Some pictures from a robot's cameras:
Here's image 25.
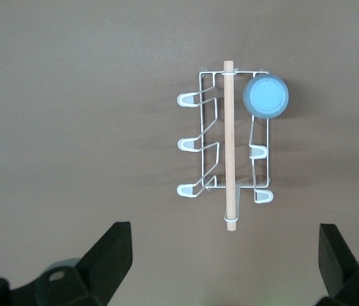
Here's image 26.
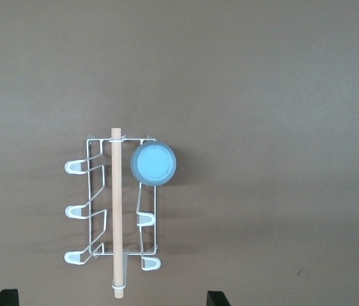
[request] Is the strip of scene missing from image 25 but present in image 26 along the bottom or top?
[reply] top
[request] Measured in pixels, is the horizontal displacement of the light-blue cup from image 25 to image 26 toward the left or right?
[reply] left
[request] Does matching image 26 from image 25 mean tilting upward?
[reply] yes
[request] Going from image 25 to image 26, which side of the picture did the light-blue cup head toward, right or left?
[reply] left
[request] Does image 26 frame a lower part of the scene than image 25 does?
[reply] no
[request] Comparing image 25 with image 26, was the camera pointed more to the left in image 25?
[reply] yes
